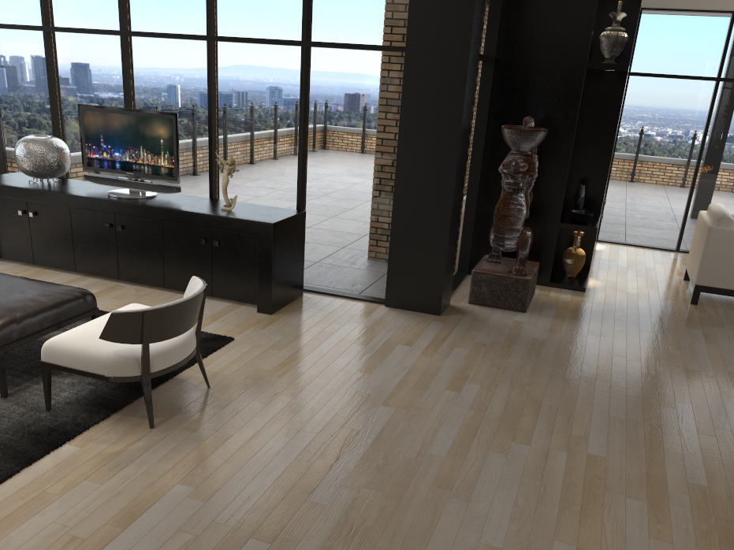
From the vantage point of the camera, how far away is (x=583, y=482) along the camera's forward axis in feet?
11.3

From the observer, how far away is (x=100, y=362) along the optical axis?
357 cm

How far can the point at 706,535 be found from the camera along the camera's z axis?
10.1ft

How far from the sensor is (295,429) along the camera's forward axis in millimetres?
3764

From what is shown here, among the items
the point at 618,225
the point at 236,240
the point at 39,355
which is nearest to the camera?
the point at 39,355

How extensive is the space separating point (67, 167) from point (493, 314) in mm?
4000

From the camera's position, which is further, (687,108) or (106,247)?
(687,108)

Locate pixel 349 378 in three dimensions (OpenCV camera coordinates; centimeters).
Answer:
(-11, 67, 448)

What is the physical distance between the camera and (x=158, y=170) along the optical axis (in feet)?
19.5

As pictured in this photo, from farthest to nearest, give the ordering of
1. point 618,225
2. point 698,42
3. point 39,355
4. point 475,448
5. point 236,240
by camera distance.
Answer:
point 618,225, point 698,42, point 236,240, point 39,355, point 475,448

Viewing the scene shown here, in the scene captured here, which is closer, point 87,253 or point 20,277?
point 20,277

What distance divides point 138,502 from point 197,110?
13.3ft

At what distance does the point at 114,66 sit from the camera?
6.40 meters

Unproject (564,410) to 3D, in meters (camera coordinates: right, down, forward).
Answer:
(1.21, 0.83, 4.24)

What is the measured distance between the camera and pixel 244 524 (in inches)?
115

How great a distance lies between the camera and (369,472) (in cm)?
339

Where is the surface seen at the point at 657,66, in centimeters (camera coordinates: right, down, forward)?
(343, -244, 855)

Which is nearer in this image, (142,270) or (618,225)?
(142,270)

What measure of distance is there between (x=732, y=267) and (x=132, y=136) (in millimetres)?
5442

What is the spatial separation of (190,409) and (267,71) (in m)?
3.17

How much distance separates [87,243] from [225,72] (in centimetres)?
189

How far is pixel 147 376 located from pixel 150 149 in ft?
9.30

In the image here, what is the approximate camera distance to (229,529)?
2879mm
